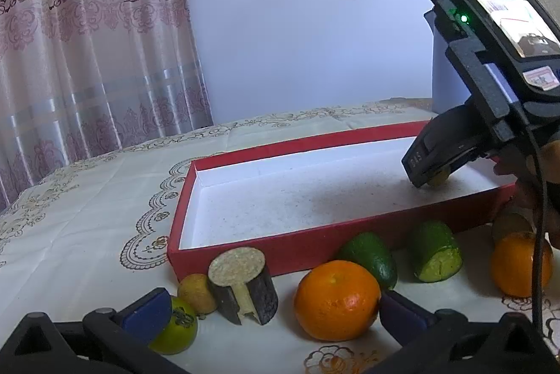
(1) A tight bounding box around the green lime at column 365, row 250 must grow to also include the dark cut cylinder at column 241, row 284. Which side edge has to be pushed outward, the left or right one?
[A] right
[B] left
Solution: B
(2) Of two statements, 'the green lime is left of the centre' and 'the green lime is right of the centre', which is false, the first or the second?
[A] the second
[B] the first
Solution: B
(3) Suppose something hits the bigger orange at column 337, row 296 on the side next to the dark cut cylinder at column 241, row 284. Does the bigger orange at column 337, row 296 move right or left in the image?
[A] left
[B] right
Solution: B
